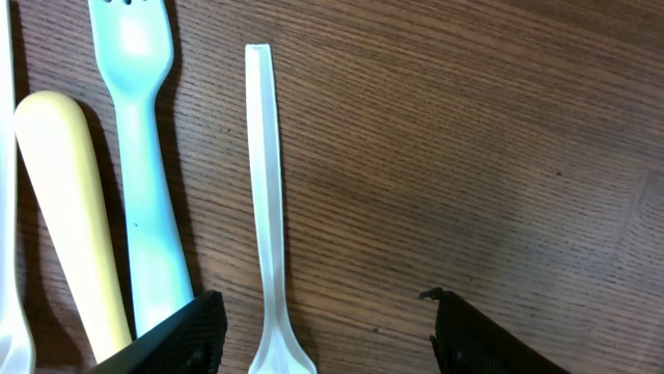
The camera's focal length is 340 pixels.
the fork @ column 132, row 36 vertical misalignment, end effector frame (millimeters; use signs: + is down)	-68
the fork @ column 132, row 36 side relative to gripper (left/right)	left
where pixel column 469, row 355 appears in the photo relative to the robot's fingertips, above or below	below
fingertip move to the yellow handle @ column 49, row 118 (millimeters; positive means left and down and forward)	94, -44, 39
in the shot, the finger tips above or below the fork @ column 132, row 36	below
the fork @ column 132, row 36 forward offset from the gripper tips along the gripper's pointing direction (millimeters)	54
